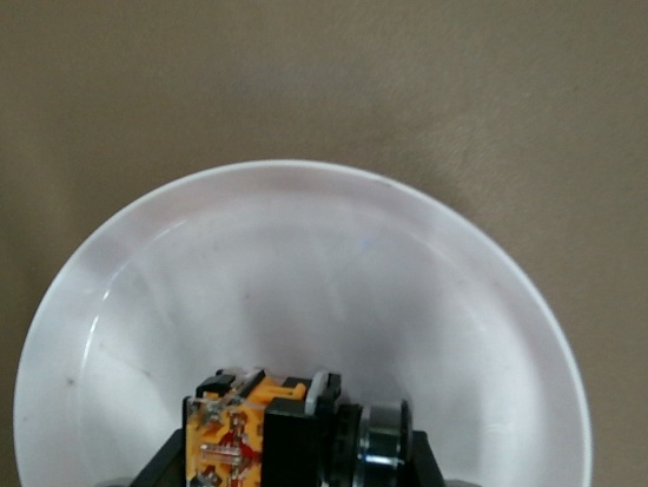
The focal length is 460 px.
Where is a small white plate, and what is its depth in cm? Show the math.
Location: (295, 268)
Edge pixels: (29, 335), (565, 339)
Apparent span = √((565 − 29)² + (339 − 335)²) = 536 px
Real span ≈ 17.0 cm
Depth = focal length × real span ÷ apparent span = 460 × 17.0 ÷ 536 = 14.6 cm
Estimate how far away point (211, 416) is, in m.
0.12
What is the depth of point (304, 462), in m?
0.11
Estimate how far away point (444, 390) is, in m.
0.15
